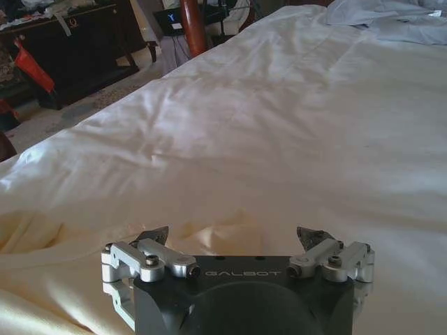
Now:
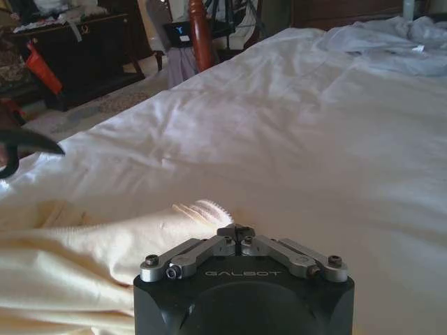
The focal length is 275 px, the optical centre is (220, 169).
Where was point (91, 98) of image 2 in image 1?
[85, 95]
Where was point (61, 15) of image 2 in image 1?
[47, 9]
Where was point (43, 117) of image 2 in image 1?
[38, 117]
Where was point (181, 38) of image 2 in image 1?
[173, 25]
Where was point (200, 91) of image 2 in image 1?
[194, 77]
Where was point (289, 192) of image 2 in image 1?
[300, 187]
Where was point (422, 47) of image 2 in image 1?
[439, 12]
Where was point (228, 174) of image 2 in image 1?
[227, 170]
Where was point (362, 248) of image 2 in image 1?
[399, 257]
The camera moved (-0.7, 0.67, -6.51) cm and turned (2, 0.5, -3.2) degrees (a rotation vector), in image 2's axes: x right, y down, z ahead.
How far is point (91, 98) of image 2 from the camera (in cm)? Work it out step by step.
In image 1: (85, 95)
Lens distortion: small
With the camera's turn undone = (85, 95) rotated by (-2, -0.5, 3.2) degrees = (87, 97)
Shift in x = 87 - 91 = -4 px, too small to triangulate
Estimated depth ~ 315.4 cm
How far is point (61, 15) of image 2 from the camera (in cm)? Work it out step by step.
In image 1: (47, 9)
Lens distortion: small
With the camera's turn undone = (47, 9) rotated by (-2, -0.5, 3.2) degrees = (56, 12)
Shift in x = 56 - 61 = -5 px, too small to triangulate
Estimated depth ~ 273.7 cm
